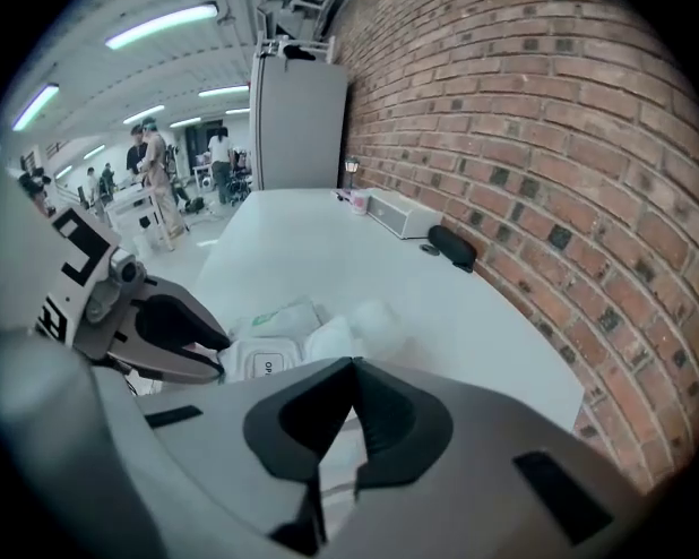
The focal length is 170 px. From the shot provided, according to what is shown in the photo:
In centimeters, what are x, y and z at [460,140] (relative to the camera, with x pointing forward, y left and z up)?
(32.7, -29.3, 36.5)

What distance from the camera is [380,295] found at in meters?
0.275

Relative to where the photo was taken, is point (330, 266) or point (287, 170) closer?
point (330, 266)

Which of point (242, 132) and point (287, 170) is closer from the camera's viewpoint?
point (287, 170)

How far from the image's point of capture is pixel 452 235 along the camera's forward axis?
1.264 feet

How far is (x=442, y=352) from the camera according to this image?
20.1 cm

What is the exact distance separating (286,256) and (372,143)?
0.760 meters

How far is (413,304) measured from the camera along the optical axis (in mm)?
266

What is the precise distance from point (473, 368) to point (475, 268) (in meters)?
0.296

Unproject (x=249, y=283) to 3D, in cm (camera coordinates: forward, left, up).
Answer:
(26.4, 16.8, -0.7)

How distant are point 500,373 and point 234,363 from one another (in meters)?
0.317

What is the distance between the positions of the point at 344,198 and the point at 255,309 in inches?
25.08

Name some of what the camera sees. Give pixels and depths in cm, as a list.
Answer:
- lid (265, 362): 13.6 cm

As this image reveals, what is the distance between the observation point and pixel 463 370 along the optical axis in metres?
0.180

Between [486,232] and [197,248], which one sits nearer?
[486,232]

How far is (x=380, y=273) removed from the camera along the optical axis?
32.3 cm

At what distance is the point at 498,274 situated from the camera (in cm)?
32.7

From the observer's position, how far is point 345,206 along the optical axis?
0.638 m
